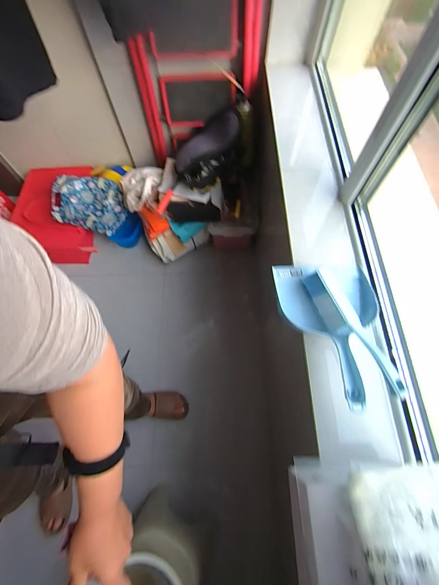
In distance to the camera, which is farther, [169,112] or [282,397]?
[282,397]

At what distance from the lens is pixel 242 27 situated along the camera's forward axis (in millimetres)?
878

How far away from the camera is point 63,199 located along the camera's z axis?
125.3 centimetres

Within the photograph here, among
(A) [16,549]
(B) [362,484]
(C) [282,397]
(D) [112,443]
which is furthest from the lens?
(C) [282,397]

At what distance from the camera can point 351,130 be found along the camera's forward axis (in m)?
1.033

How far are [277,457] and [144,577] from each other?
832mm

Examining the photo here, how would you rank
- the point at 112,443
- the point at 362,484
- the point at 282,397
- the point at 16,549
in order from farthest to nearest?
the point at 282,397 → the point at 16,549 → the point at 362,484 → the point at 112,443

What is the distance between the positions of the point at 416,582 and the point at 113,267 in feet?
4.366

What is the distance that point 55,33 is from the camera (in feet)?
2.953

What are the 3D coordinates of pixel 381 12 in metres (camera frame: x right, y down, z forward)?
(0.481, -0.830, 0.817)

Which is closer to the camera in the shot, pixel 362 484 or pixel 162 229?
pixel 362 484

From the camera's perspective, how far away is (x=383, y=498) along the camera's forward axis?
0.353 meters

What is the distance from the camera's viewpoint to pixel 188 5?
32.50 inches

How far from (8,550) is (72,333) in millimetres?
1144

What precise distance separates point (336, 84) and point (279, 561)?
1.672 m

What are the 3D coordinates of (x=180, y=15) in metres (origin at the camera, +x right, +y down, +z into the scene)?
(-0.121, -0.851, 0.845)

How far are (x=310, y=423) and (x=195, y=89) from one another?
5.227 feet

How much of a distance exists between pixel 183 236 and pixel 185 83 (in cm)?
56.8

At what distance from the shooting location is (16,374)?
192 mm

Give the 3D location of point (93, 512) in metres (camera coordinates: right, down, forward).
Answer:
(-0.153, 0.268, 0.335)

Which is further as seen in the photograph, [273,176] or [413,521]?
[273,176]

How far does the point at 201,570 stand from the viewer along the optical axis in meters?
0.870

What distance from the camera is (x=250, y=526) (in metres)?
1.068
